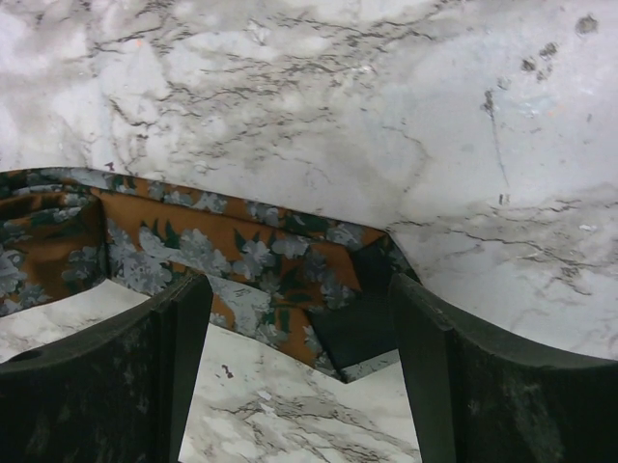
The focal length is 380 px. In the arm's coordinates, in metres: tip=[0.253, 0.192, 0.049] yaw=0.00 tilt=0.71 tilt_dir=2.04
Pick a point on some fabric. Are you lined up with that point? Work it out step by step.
Fabric: at (80, 227)
Where the gripper would land if it went straight down: (315, 267)
Error right in the picture ≈ -0.133 m
Error up in the picture ≈ 0.012 m
Picture right, in the arm's axes = (cos(yaw), sin(yaw)) = (cos(0.00), sin(0.00)) = (1.000, 0.000)
Picture up, in the arm's axes = (-sin(yaw), cos(yaw)) = (0.000, 1.000)
Move = error right · picture right + error up · picture up = -0.133 · (1.000, 0.000) + 0.012 · (0.000, 1.000) = (-0.133, 0.012) m
New position = tip + move = (0.253, 0.192) + (-0.133, 0.012) = (0.120, 0.204) m
Length of the move = √((-0.133)² + 0.012²) = 0.134 m
Lined up (within 0.02 m)? 0.134 ≥ 0.02, so no
